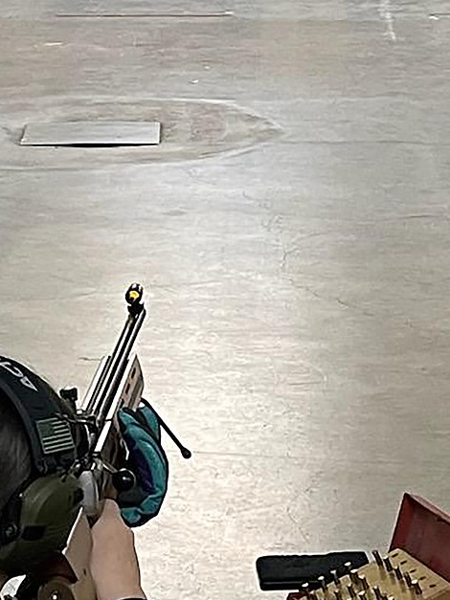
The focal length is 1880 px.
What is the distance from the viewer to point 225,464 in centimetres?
435

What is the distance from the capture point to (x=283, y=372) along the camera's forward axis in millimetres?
4999

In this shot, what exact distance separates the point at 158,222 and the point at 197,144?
1.22 metres

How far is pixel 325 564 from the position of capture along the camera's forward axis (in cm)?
219

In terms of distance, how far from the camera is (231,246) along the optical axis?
6.21 m

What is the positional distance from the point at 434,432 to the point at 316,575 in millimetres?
2422

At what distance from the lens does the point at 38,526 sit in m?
1.59

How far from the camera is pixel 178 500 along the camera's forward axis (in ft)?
13.7

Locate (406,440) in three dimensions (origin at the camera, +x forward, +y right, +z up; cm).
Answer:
(451, 43, -34)

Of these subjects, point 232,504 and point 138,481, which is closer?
point 138,481

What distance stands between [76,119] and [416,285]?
2800 millimetres

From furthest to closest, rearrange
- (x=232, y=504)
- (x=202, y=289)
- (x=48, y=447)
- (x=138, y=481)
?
(x=202, y=289), (x=232, y=504), (x=138, y=481), (x=48, y=447)

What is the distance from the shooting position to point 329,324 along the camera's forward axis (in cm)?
540

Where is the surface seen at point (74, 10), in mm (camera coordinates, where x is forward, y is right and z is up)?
(10869, -874, 1682)

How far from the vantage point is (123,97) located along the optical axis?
338 inches

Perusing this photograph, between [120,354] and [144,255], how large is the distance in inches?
158

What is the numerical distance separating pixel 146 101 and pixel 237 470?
4.39 metres

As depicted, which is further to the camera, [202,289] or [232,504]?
[202,289]

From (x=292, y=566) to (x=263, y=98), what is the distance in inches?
255

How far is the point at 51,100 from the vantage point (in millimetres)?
8565

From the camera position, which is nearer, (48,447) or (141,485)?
(48,447)

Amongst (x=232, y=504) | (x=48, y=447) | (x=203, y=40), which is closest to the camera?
(x=48, y=447)

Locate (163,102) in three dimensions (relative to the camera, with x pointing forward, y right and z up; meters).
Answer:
(8.48, -0.28, 0.89)
